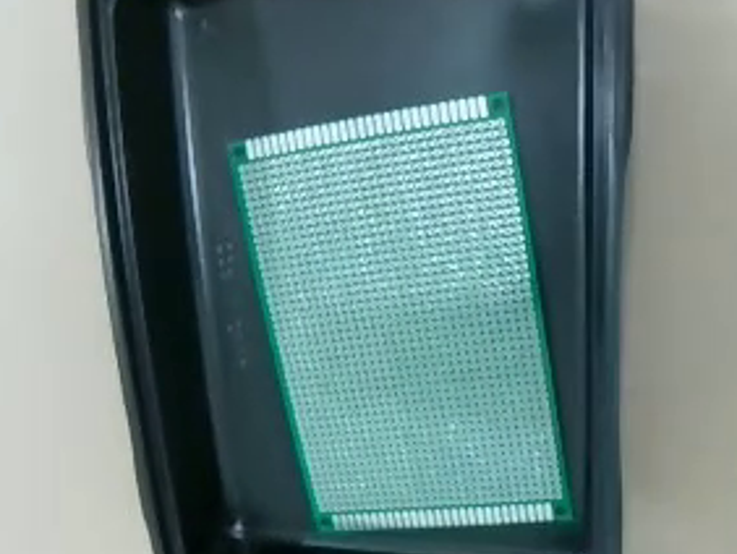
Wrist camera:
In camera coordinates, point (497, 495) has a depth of 26.2cm.
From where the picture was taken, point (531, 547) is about 26.2cm away.
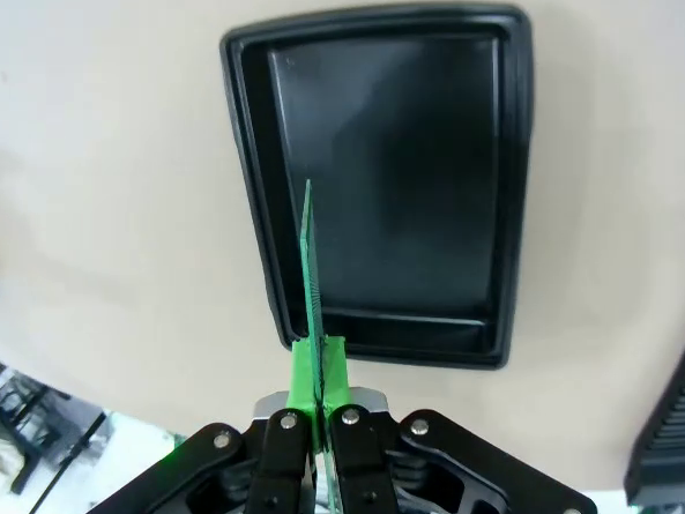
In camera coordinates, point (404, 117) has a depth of 19.9cm.
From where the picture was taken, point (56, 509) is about 213.1cm away.
